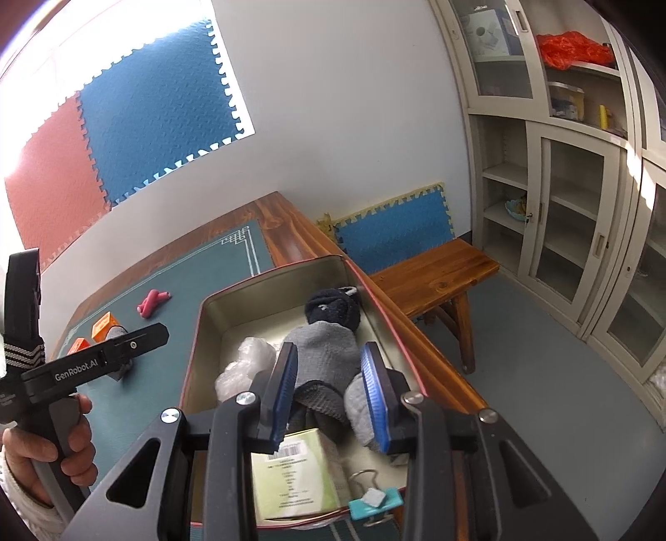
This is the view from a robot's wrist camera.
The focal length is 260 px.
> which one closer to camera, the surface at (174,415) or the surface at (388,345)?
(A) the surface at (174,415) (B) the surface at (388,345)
(A) the surface at (174,415)
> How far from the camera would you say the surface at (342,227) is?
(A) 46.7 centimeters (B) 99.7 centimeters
(B) 99.7 centimeters
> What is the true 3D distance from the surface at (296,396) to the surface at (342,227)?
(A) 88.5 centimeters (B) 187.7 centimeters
(A) 88.5 centimeters
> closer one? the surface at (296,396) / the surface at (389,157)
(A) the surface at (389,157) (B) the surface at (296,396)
(B) the surface at (296,396)
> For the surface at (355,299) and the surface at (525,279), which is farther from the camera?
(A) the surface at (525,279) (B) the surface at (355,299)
(A) the surface at (525,279)
